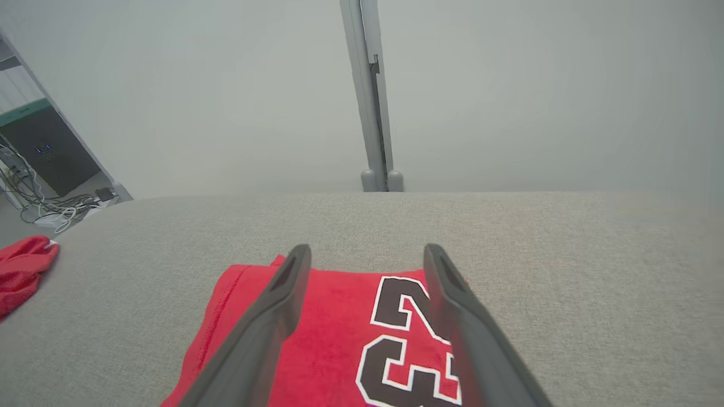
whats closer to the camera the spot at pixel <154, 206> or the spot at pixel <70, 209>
The closer one is the spot at pixel <154, 206>.
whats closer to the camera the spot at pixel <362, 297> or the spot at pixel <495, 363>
The closer one is the spot at pixel <495, 363>.
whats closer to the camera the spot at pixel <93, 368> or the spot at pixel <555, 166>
The closer one is the spot at pixel <93, 368>.
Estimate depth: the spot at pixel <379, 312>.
The spot at pixel <379, 312> sits about 20.2 cm away.
